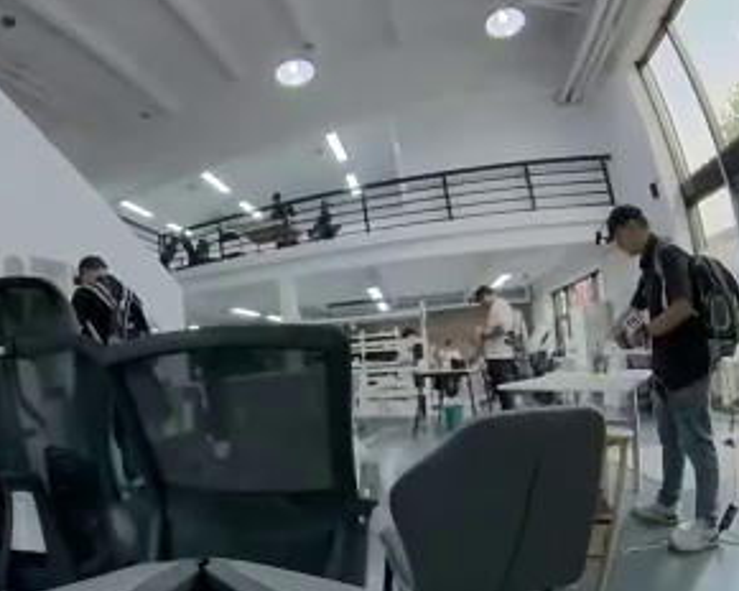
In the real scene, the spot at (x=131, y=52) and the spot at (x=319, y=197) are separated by 11.0 feet, point to point.
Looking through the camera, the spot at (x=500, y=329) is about 13.5 feet away.
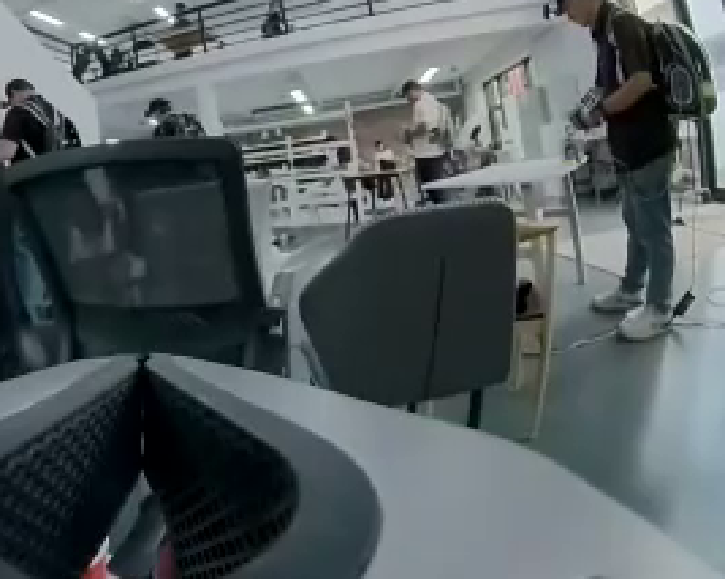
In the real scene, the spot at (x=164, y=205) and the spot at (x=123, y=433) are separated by 2.0 feet, point to point.
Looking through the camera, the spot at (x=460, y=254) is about 2.5 feet away.
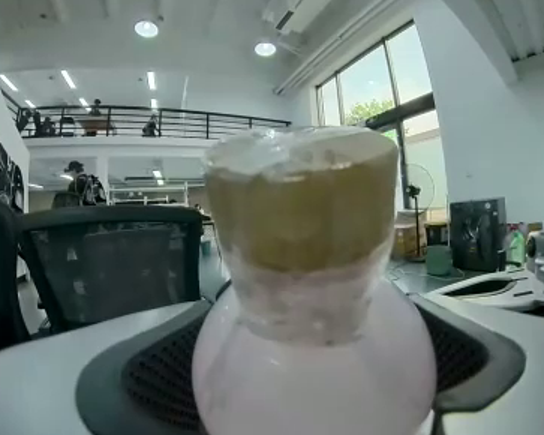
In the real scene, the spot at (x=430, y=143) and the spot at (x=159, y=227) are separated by 14.6 feet, point to point.
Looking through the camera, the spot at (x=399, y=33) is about 10.8 feet away.
